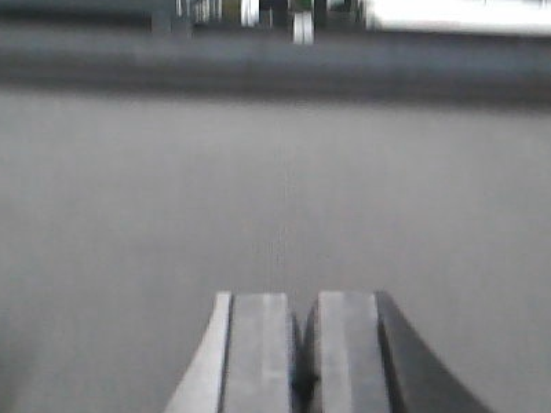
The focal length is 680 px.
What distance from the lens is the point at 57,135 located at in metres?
0.772

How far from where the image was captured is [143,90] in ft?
3.094

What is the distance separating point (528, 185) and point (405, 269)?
9.32 inches

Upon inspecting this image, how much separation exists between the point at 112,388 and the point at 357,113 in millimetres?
589

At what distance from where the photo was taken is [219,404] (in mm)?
87

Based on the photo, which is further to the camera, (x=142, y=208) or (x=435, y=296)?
(x=142, y=208)

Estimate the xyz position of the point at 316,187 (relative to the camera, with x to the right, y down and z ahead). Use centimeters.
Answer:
(3.9, -1.8, 64.9)

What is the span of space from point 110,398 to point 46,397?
0.110ft

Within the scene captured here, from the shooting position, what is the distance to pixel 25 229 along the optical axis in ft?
1.818

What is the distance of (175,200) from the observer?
0.612 meters

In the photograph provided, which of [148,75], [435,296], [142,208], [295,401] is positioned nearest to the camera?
[295,401]

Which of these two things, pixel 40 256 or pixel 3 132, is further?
pixel 3 132

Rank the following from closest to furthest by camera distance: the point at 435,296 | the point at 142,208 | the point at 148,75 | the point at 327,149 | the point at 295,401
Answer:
the point at 295,401 → the point at 435,296 → the point at 142,208 → the point at 327,149 → the point at 148,75

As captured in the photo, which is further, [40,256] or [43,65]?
[43,65]

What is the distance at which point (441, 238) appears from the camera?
0.557 m

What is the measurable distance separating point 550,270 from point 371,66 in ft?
1.634

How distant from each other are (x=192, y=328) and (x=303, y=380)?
35.3cm

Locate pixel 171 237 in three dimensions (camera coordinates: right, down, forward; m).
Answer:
(-0.082, 0.024, 0.544)

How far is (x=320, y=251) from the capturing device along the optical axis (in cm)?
52.8

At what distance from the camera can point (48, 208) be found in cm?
59.0

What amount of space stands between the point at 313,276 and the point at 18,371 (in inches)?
8.06

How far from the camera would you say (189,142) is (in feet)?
2.516

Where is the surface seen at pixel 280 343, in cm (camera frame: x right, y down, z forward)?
(0.1, 1.9, 9.7)
